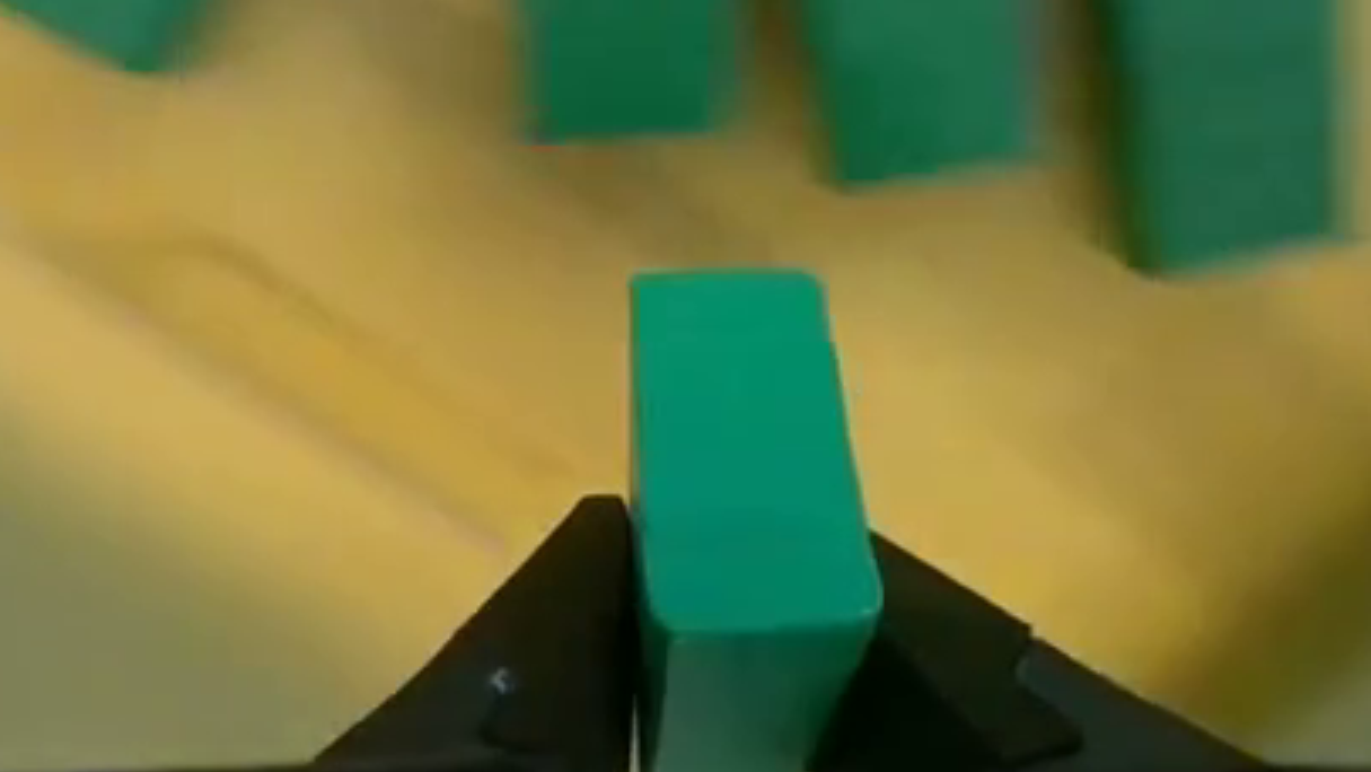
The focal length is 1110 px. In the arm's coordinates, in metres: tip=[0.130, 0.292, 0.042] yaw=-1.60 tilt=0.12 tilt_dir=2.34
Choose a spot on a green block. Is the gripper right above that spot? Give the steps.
Green block: at (753, 526)
Spot straight below the gripper: (742, 543)
Gap right in the image ≈ -0.001 m
Gap up in the image ≈ 0.022 m
Image right, in the arm's axes = (cos(yaw), sin(yaw)) = (cos(-1.60), sin(-1.60)) = (-0.029, -1.000)
Image up, in the arm's axes = (-sin(yaw), cos(yaw)) = (1.000, -0.029)
Move = gap right × image right + gap up × image up = -0.001 × (-0.029, -1.000) + 0.022 × (1.000, -0.029) = (0.022, 0.000) m
Goal = tip + move = (0.130, 0.292) + (0.022, 0.000) = (0.152, 0.292) m
Distance to move = √(0.022² + 0.000²) = 0.022 m
Lined up (within 0.02 m)? 0.022 ≥ 0.02, so no
